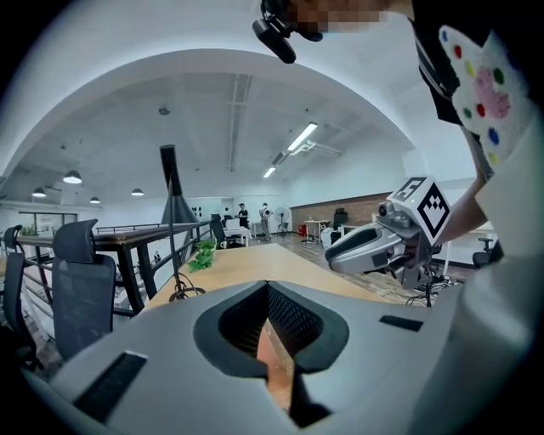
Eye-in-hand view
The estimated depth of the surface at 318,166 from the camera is 441.7 cm.
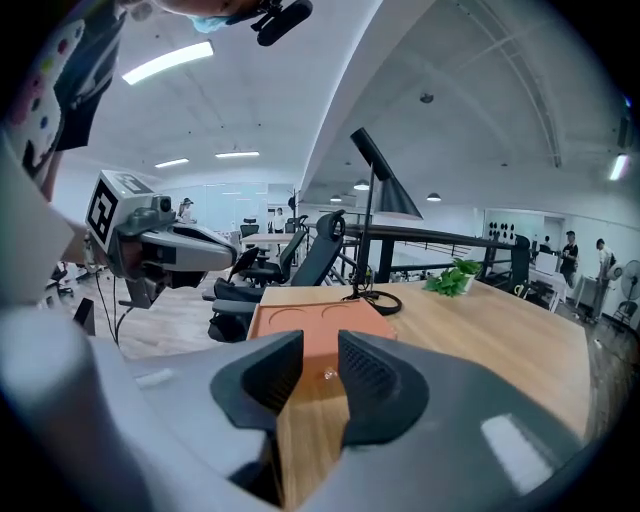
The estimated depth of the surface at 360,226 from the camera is 78.5 cm.
